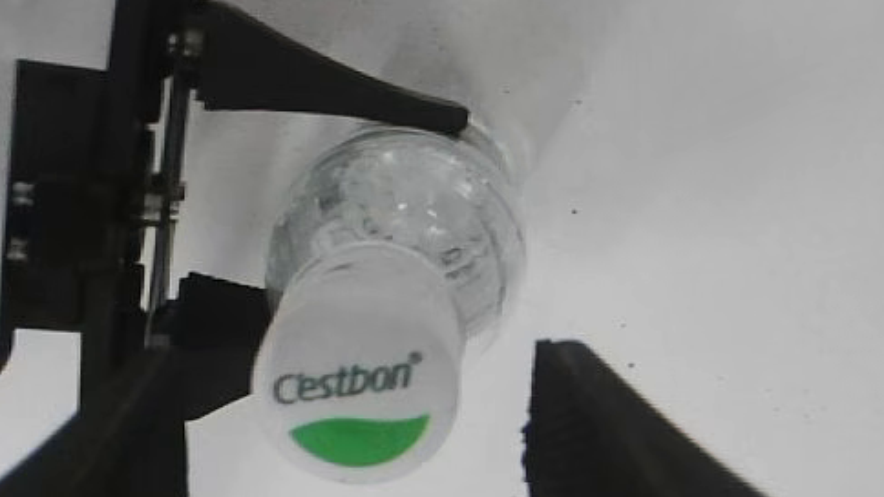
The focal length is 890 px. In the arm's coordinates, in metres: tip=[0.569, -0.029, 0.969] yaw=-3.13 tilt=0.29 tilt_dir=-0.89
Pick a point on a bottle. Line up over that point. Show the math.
Bottle: pixel (397, 253)
Spot straight below the gripper: (370, 383)
Offset right in the image: about 0.002 m
Offset up in the image: about 0.015 m
Image right, in the arm's axes = (cos(yaw), sin(yaw)) = (cos(-3.13), sin(-3.13)) = (-1.000, -0.012)
Image up, in the arm's axes = (-sin(yaw), cos(yaw)) = (0.012, -1.000)
Move = offset right * image right + offset up * image up = 0.002 * (-1.000, -0.012) + 0.015 * (0.012, -1.000) = (-0.002, -0.015) m
Goal = tip + move = (0.569, -0.029) + (-0.002, -0.015) = (0.567, -0.044) m
Distance to move = sqrt((-0.002)^2 + (-0.015)^2) = 0.015 m
Lined up before moving (within 0.02 m)? 0.015 < 0.02, so yes
